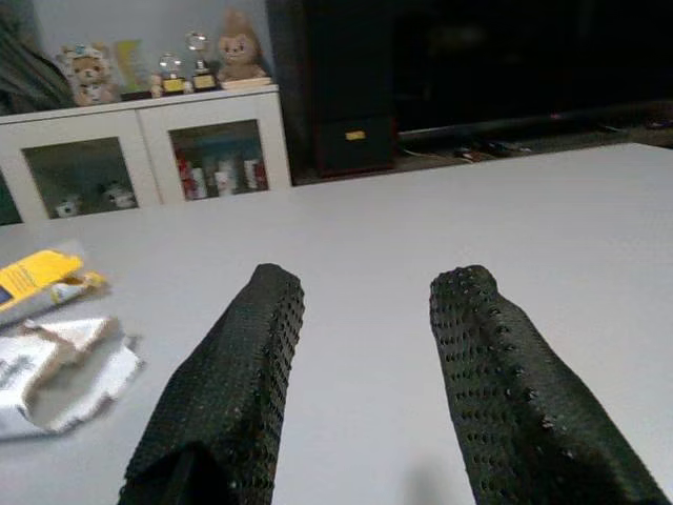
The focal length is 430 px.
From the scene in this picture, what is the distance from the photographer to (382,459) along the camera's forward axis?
225 millimetres

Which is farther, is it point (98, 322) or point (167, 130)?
point (167, 130)

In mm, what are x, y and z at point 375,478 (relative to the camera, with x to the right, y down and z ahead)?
(21, 118, 215)

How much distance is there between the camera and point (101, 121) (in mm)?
1089

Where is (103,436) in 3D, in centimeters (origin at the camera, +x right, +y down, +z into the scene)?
(-14.5, 11.9, 26.6)

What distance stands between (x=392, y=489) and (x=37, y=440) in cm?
22.5

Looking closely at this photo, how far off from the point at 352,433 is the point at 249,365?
0.20 meters

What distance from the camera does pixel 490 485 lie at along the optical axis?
0.07 meters

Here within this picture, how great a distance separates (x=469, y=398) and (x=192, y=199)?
4.075 ft

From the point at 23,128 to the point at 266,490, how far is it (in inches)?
51.33

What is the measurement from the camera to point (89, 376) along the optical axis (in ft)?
1.01

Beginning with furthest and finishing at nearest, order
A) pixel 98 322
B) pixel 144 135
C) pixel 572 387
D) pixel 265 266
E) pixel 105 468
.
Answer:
pixel 144 135
pixel 98 322
pixel 105 468
pixel 265 266
pixel 572 387

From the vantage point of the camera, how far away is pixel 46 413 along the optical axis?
0.895 ft

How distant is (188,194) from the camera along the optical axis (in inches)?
48.09

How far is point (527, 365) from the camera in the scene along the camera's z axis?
6.4 cm

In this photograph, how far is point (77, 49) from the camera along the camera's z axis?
4.073 ft

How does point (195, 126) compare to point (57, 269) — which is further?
point (195, 126)

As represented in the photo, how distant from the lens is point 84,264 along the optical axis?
21.26 inches

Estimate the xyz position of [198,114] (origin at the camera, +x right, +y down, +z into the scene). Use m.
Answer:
(-0.360, -0.349, 1.118)

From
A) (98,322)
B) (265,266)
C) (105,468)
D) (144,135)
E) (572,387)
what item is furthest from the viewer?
(144,135)

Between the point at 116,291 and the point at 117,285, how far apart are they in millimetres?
16

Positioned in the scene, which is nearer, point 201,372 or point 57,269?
point 201,372

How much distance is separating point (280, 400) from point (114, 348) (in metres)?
0.32
